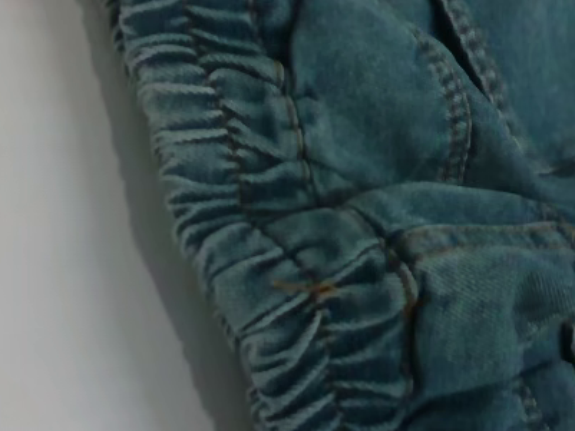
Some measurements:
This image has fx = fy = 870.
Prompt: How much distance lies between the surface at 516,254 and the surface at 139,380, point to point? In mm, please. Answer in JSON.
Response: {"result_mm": 127}

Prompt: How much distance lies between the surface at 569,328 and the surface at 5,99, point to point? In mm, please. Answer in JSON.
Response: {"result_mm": 203}

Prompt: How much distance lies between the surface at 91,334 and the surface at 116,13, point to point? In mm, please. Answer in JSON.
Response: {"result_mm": 107}

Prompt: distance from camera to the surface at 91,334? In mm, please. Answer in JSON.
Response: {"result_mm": 254}

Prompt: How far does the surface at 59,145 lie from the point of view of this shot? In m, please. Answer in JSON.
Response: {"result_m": 0.268}

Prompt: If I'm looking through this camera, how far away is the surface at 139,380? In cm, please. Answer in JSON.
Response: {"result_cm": 25.7}

